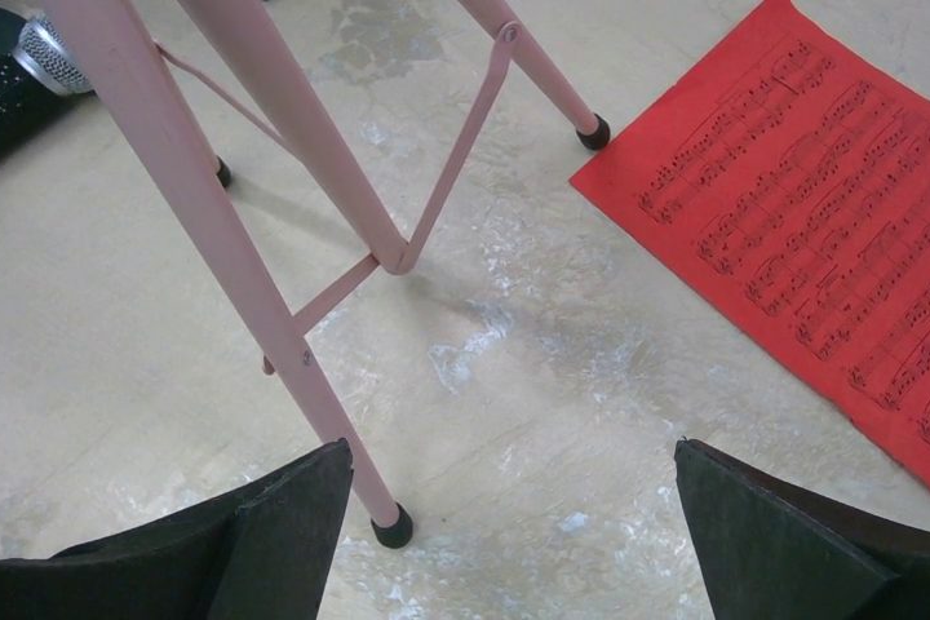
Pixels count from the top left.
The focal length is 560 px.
To line up with the gripper, the black-silver microphone at [18, 93] must be moved to the right in this image.
The way the red page at [836, 212] must go, vertically in the frame, to land at the black-silver microphone at [18, 93] is up.
From the camera's view, relative to the red page at [836, 212], the black-silver microphone at [18, 93] is on the left.
